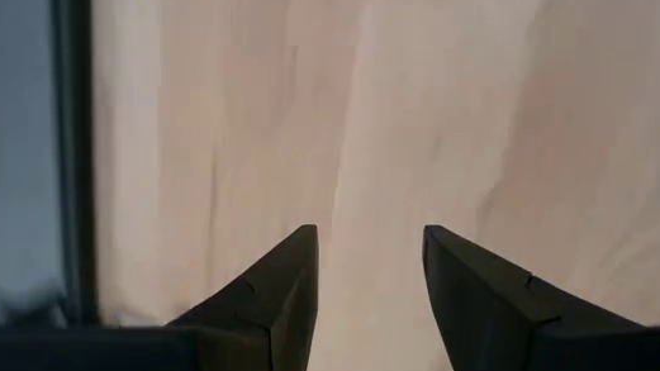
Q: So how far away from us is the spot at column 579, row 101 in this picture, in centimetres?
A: ~20.6 centimetres
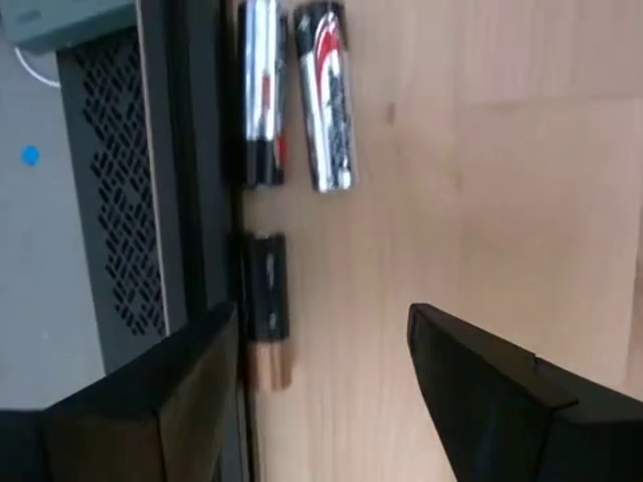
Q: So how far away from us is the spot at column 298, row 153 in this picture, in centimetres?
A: ~12.8 centimetres
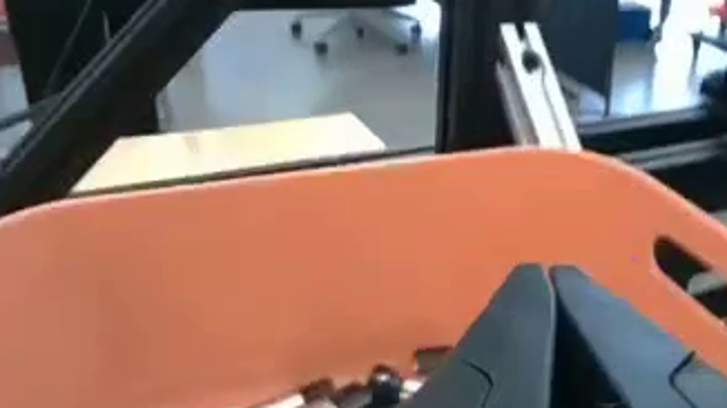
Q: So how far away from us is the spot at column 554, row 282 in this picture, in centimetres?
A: ~9.3 centimetres
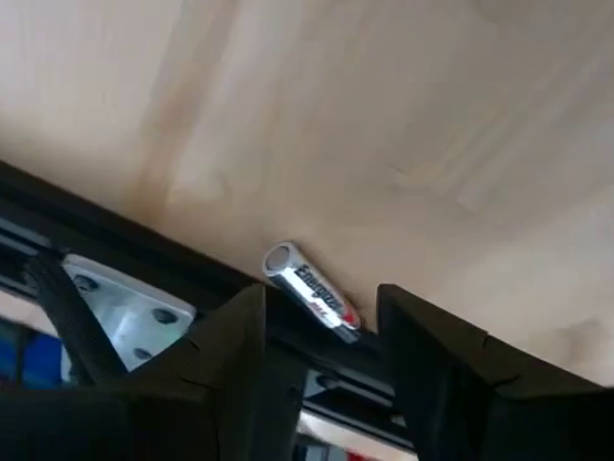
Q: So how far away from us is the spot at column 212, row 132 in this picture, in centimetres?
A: ~11.5 centimetres
